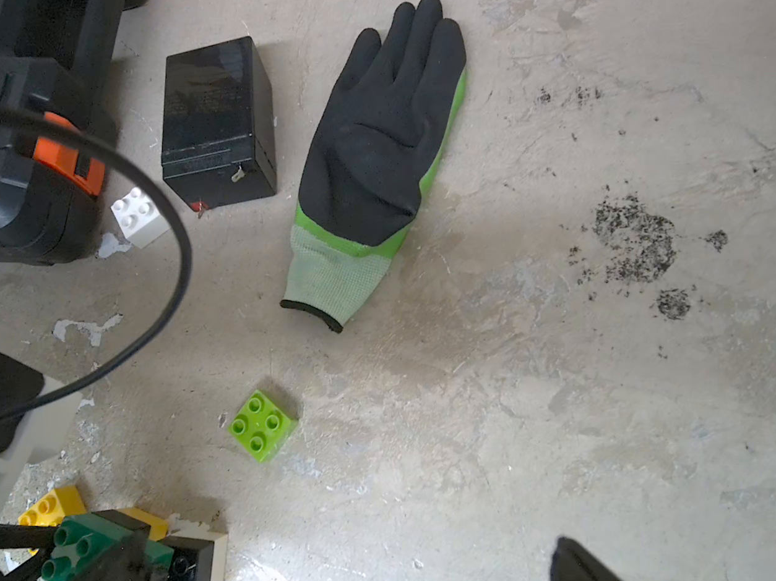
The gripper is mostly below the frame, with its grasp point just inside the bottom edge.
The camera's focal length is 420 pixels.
jaw alignment to the glove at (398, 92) - right by 1.6 inches; up by 3.7 inches
the glove forward separation from fingertips along the gripper's pointing direction - 11.0 inches
